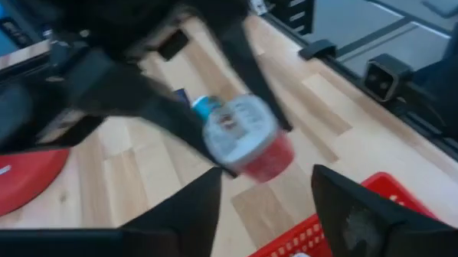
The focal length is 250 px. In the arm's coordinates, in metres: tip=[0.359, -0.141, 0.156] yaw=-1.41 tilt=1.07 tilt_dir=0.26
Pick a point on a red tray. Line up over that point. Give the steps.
Red tray: at (303, 239)
Where the gripper would land: (288, 254)
Offset right in the image ≈ 0.013 m
Offset up in the image ≈ 0.011 m
Image right, in the arm's axes = (cos(yaw), sin(yaw)) = (cos(-1.41), sin(-1.41)) = (0.160, -0.987)
Image up, in the arm's axes = (-sin(yaw), cos(yaw)) = (0.987, 0.160)
Move = offset right × image right + offset up × image up = 0.013 × (0.160, -0.987) + 0.011 × (0.987, 0.160) = (0.013, -0.011) m
New position = tip + move = (0.359, -0.141) + (0.013, -0.011) = (0.372, -0.152) m
Distance to move = √(0.013² + (-0.011)²) = 0.017 m
Already lined up (within 0.02 m)? 0.017 < 0.02, so yes
